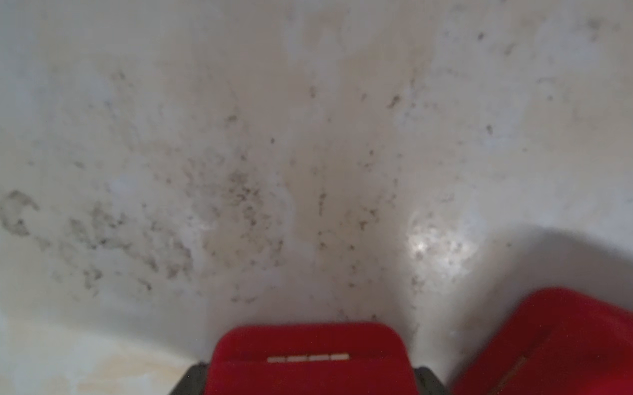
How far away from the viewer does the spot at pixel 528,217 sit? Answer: 3.2 inches
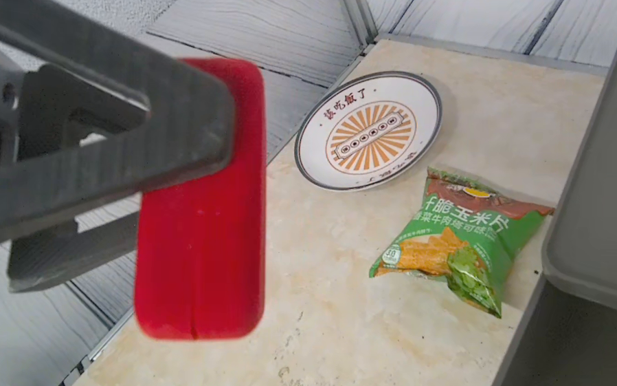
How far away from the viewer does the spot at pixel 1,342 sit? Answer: 22.7 inches
